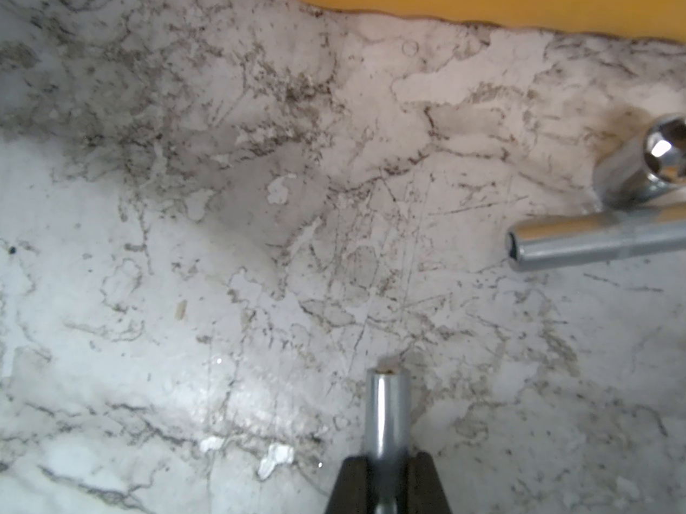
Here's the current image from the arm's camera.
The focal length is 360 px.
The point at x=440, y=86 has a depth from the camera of eleven centimetres.
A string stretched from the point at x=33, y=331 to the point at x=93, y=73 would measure eight centimetres.
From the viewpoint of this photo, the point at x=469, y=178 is ten centimetres away.
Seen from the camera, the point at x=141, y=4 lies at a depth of thirteen centimetres.
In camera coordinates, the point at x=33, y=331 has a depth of twelve centimetres.
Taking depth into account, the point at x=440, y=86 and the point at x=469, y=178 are three centimetres apart.
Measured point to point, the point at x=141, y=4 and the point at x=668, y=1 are fifteen centimetres apart.
